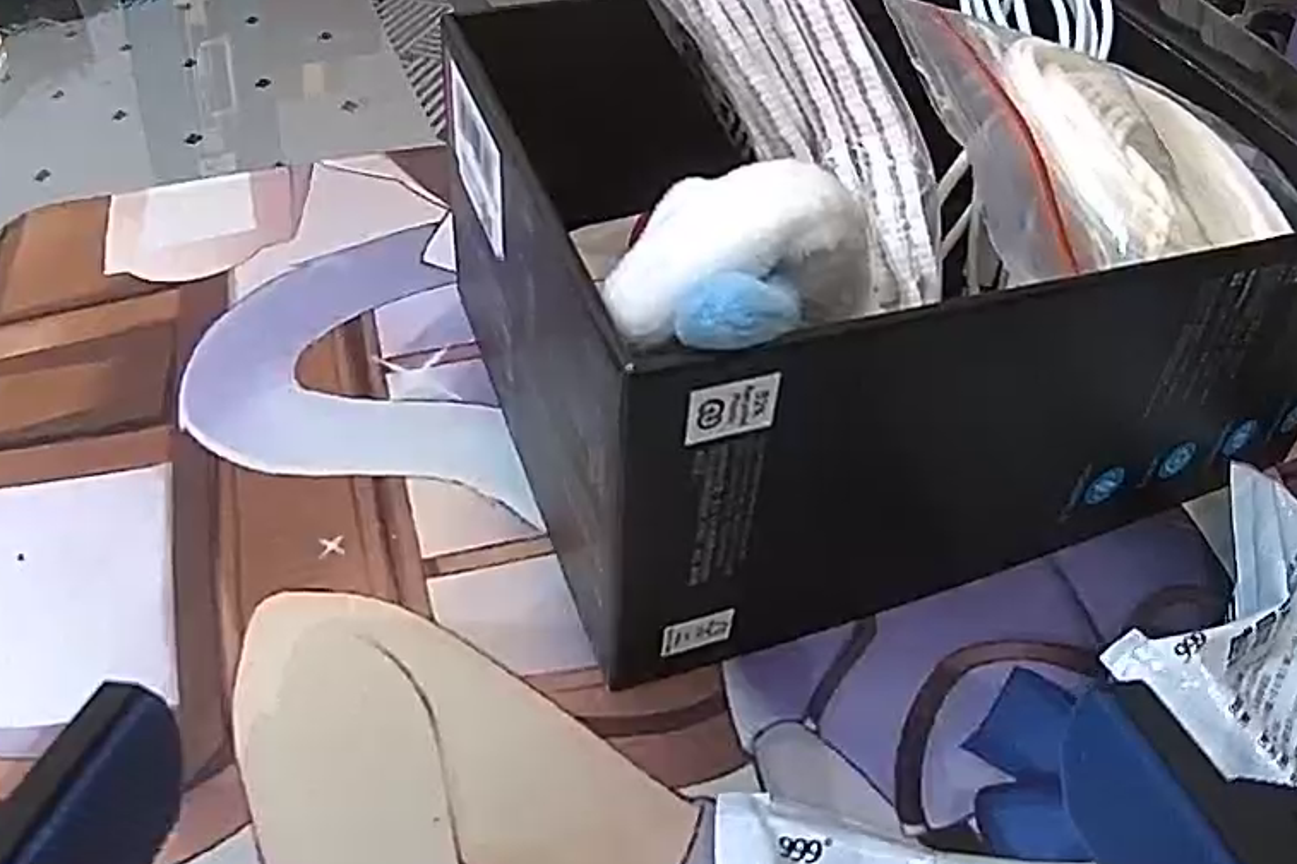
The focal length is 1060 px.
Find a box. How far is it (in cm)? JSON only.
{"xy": [977, 446], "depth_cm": 16.4}
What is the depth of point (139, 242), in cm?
27.1
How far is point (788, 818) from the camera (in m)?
0.153
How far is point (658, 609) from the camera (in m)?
0.162
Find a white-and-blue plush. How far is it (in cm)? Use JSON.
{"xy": [737, 258], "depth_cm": 13.6}
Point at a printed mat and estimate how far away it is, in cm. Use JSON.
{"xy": [360, 789], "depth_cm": 16.0}
